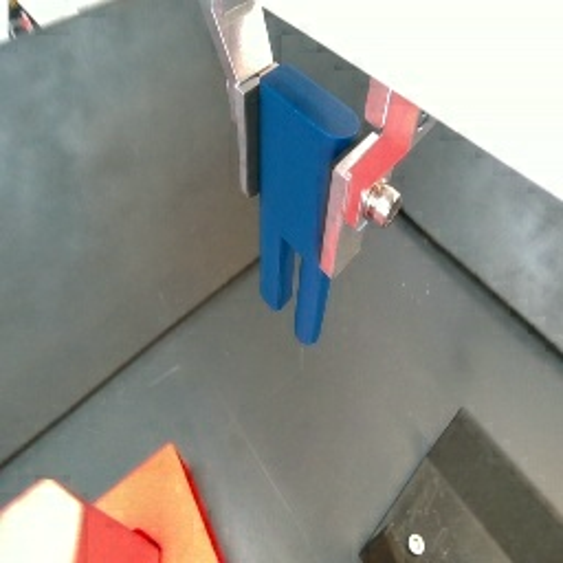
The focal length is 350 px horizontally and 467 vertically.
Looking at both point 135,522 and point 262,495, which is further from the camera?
point 262,495

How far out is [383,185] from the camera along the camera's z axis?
11.0 centimetres

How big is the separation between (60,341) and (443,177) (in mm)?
384

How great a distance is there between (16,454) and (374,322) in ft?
1.044

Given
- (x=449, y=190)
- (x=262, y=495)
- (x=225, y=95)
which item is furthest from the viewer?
(x=449, y=190)

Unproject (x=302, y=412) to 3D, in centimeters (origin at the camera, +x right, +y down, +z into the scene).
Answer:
(2.3, 8.2, 29.2)

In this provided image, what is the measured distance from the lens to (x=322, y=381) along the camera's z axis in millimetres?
304

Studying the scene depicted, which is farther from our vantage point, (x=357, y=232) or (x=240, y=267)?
(x=240, y=267)

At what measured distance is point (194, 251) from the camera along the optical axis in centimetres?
32.8

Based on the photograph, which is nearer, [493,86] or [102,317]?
[493,86]

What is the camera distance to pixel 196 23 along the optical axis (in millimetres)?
316

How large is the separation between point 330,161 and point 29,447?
0.306 meters

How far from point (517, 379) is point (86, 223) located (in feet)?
1.266

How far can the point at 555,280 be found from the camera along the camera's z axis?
30.7 centimetres

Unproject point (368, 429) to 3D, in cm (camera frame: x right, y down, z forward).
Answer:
(7.7, 9.1, 28.4)

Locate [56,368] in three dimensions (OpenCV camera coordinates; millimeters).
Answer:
(-181, 52, 282)

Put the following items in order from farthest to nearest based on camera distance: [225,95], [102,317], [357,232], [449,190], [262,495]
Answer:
[449,190]
[225,95]
[102,317]
[262,495]
[357,232]

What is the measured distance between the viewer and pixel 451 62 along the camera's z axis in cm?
6.8

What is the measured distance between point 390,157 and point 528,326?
12.05 inches

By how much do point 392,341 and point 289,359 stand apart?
0.098m

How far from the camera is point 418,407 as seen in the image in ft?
0.957

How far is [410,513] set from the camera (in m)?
0.249

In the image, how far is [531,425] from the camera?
0.284 m
